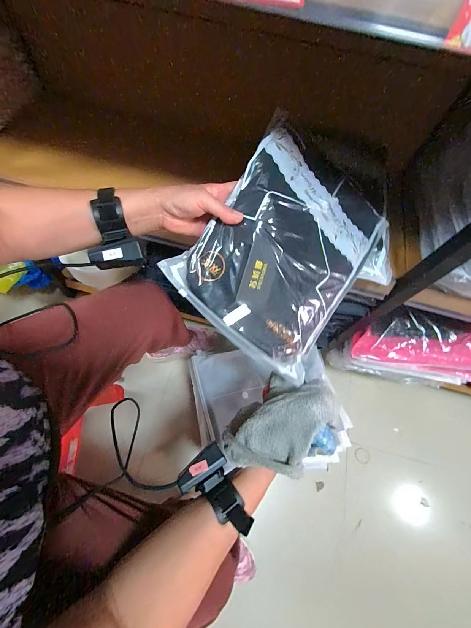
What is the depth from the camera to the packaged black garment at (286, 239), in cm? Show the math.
Edges: (351, 180), (222, 336)
Real span across the view ≈ 30.8 cm
Apparent span = sqrt((351 - 222)^2 + (336 - 180)^2) = 202 px
Focal length ≈ 270 px
Distance = focal length * real span / apparent span = 270 * 30.8 / 202 = 41.2 cm
